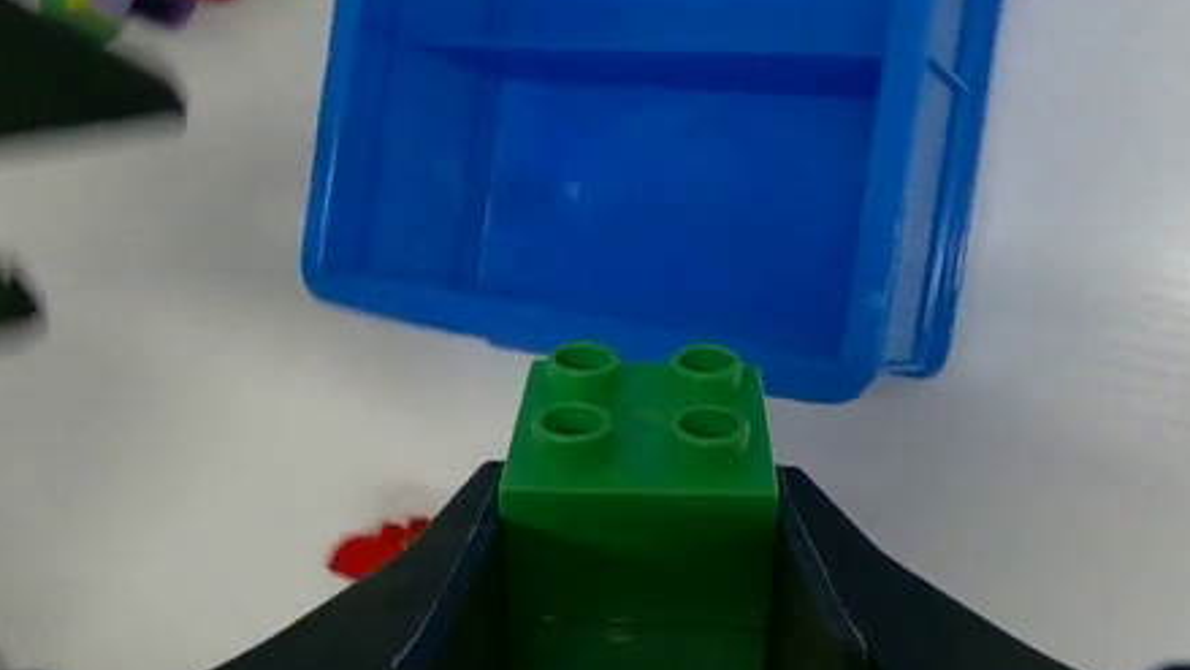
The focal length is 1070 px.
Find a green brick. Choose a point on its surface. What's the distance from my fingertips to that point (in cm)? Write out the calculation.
Where the fingertips would meet: at (642, 480), depth: about 14.9 cm
Green brick: at (638, 500), depth: about 11.9 cm
Forward = object depth - fingertip depth = 11.9 - 14.9 = -3.0 cm
Right of the fingertips: about 0.0 cm
Down from the fingertips: about -0.2 cm
Straight-line distance = sqrt(forward^2 + right^2 + down^2) = sqrt((-3.0)^2 + 0.0^2 + (-0.2)^2) = 3.0 cm
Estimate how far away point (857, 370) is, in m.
0.256
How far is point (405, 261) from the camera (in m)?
0.377
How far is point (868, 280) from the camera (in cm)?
25.6
